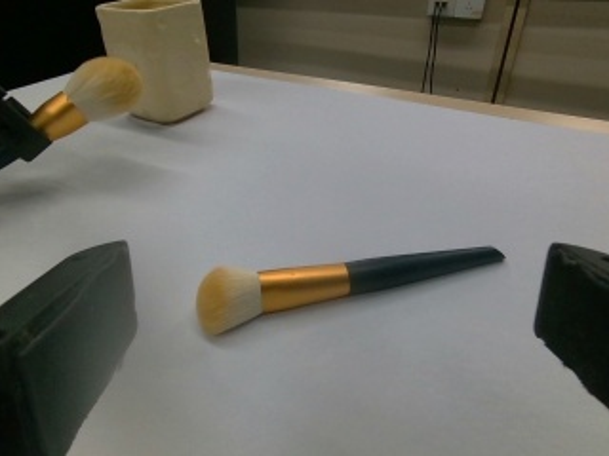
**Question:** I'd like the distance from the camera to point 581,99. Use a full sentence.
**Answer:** The z-distance from the camera to point 581,99 is 132.3cm.

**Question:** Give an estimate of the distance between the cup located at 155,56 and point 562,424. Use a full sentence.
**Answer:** Going straight from the cup located at 155,56 to point 562,424 covers 40.2cm.

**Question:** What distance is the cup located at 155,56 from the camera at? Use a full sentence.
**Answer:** The distance from the camera to the cup located at 155,56 comes out to 38.1cm.

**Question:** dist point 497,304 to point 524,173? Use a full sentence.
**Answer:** Point 524,173 lies at a distance from point 497,304 of about 15.6cm.

